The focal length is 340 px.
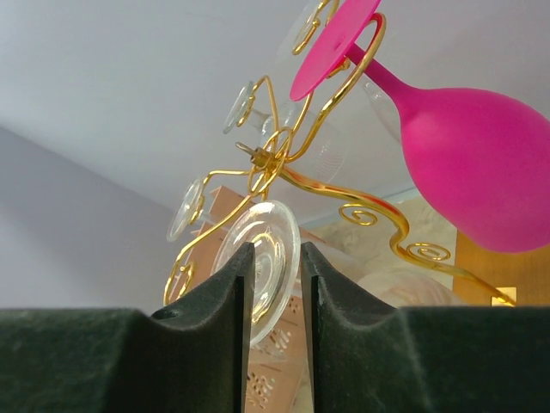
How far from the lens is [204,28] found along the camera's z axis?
444 millimetres

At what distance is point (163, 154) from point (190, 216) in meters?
0.536

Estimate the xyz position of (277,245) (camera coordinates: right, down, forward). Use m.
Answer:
(-0.002, 0.015, 0.149)

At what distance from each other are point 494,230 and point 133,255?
3.371 feet

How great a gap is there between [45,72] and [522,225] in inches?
30.89

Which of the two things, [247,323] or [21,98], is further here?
[21,98]

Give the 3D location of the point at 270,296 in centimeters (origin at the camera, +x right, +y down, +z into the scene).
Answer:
(-0.4, 3.5, 13.9)

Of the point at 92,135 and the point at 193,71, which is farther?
the point at 92,135

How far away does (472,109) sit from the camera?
0.173 metres

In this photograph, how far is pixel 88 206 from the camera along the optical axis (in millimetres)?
997

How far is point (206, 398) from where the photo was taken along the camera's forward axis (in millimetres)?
67

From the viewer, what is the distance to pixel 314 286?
101mm

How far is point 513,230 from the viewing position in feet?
0.623

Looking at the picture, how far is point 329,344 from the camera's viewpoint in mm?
73

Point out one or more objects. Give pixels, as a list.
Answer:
- pink glass (481,164)

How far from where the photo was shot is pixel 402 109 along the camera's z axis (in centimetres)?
18.7

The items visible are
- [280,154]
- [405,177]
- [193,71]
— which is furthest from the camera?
[405,177]

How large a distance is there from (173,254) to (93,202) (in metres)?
0.285
